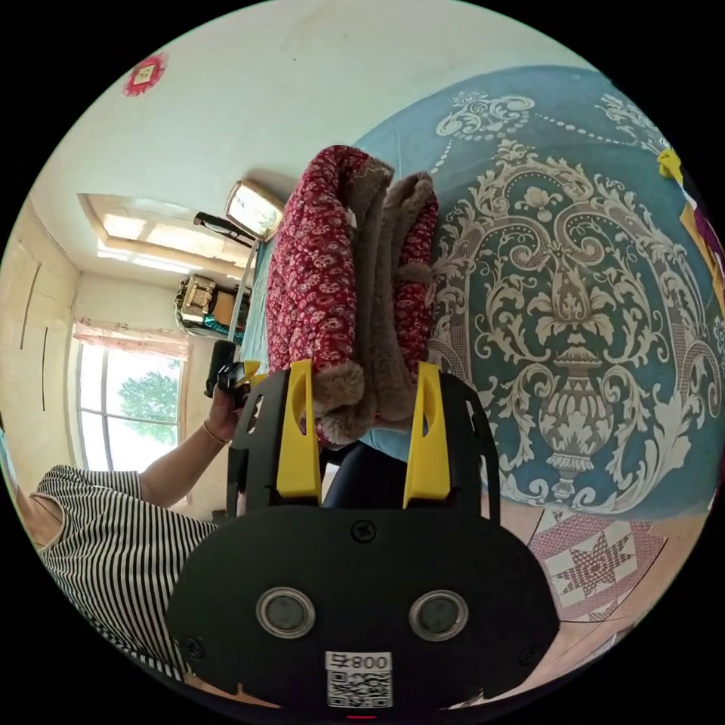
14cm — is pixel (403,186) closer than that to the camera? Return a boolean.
False

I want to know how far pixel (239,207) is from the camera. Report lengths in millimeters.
999mm or so.

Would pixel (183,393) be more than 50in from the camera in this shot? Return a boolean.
True

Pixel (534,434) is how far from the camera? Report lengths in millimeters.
Somewhere near 172mm.

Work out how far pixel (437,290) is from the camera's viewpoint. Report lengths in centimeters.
Looks like 29.8cm.

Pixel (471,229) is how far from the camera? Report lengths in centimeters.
Estimated at 25.7cm.

